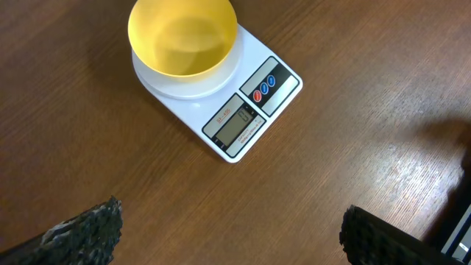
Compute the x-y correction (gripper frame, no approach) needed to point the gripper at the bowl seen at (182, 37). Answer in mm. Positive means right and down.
(-68, -48)
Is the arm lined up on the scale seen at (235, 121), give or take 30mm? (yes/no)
no
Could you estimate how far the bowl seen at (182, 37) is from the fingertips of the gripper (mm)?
269
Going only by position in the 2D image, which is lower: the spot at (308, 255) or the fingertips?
the spot at (308, 255)
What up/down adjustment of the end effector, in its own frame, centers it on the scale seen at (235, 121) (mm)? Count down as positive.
50
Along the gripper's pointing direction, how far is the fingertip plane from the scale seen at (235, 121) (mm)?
215
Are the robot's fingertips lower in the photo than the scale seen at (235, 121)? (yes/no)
yes
